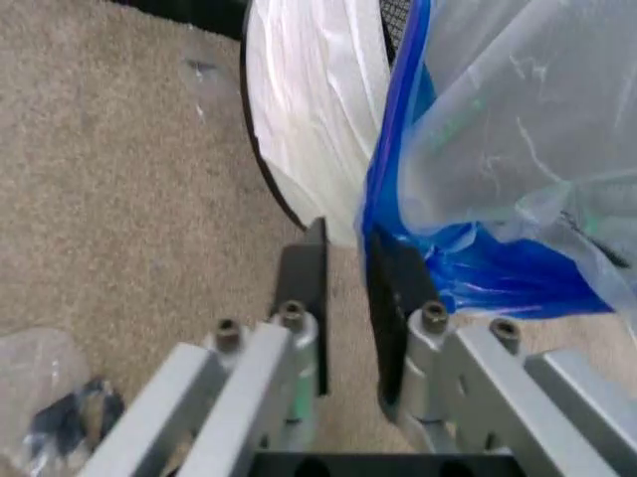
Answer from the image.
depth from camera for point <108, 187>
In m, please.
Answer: ~0.318 m
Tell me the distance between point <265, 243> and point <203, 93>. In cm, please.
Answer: ~16.4 cm
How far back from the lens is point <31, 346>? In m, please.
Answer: ~0.239 m
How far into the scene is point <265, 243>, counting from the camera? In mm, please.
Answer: ~385 mm
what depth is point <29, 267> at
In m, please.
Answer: ~0.263 m
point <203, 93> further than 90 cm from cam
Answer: no
